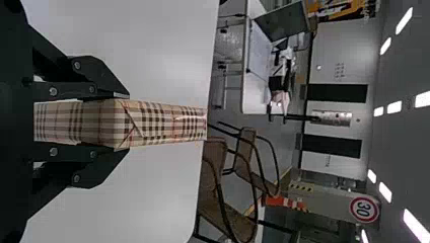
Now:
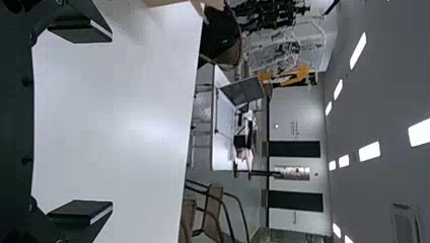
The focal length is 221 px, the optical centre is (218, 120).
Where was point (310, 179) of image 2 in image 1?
[351, 125]
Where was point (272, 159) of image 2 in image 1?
[310, 103]
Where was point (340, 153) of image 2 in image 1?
[390, 99]
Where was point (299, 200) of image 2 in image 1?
[335, 146]
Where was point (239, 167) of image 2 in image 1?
[273, 111]
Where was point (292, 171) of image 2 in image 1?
[331, 116]
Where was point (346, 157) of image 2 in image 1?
[398, 103]
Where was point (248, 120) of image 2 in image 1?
[287, 59]
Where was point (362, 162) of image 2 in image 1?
[416, 109]
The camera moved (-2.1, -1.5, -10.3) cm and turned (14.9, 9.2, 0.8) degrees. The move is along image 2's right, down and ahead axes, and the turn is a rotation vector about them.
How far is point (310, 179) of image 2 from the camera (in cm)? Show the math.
Same point in image 1: (351, 125)
Lens distortion: small
Without the rotation = (351, 125) rotated by (-14.9, -9.2, -0.8) degrees = (311, 180)
Parallax in x = 311 - 310 = 1 px, too small to triangulate
Depth: about 910.5 cm
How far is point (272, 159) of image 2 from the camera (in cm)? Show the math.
Same point in image 1: (310, 103)
Lens distortion: small
Without the rotation = (310, 103) rotated by (-14.9, -9.2, -0.8) degrees = (272, 159)
Parallax in x = 272 - 272 = 0 px, too small to triangulate
Depth: about 975.8 cm
